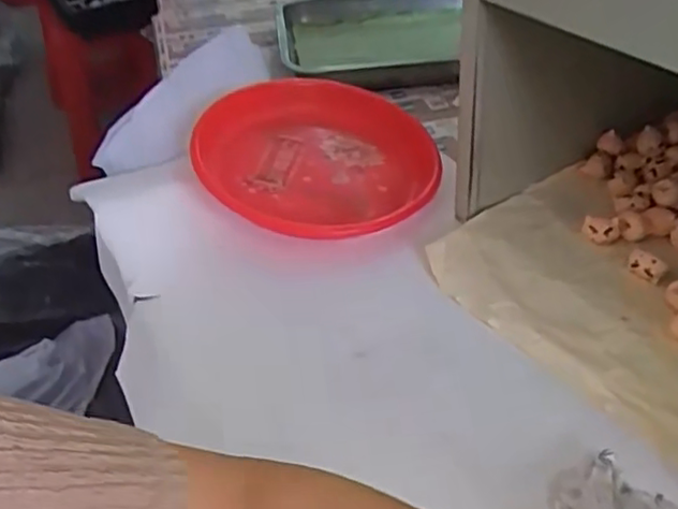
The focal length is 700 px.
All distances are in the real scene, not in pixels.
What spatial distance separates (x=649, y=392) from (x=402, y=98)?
548mm

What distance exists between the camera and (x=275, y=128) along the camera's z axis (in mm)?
747

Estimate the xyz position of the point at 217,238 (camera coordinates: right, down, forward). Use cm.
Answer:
(-11.4, -1.5, 65.9)

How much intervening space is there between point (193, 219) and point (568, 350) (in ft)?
1.15

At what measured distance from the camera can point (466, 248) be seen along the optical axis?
0.60 m

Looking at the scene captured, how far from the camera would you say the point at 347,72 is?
2.900 ft

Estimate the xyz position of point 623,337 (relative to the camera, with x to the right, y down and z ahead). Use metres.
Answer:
(0.208, 0.061, 0.510)

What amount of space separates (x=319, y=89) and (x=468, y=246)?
275 mm

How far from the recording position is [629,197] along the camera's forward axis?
2.002 ft

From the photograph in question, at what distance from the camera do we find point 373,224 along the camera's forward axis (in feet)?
2.05

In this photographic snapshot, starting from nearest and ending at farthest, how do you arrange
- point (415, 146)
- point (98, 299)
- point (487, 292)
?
point (487, 292) < point (415, 146) < point (98, 299)

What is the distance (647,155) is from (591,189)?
62 millimetres

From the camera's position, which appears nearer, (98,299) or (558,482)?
(558,482)

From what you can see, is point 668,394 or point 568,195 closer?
point 668,394

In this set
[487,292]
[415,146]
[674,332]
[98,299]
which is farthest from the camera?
[98,299]

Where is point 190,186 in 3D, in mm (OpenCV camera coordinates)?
(-149, -68, 706)

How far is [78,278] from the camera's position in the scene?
108.5 cm

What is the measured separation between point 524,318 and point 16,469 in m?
0.40

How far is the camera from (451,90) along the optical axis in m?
0.88

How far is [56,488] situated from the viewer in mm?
249

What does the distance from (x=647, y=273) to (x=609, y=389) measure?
111 millimetres

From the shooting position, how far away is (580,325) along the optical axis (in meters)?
0.53

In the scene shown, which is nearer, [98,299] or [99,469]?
[99,469]
